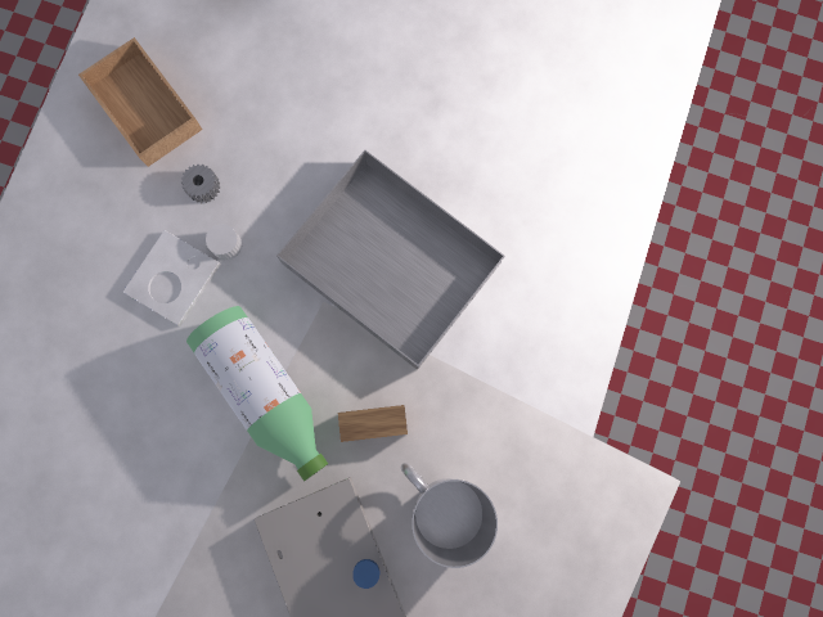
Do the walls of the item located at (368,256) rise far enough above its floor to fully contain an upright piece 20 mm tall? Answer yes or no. yes
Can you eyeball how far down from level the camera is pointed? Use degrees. 81°
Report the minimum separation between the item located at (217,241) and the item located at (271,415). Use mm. 62 mm
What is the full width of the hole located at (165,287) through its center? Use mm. 36 mm
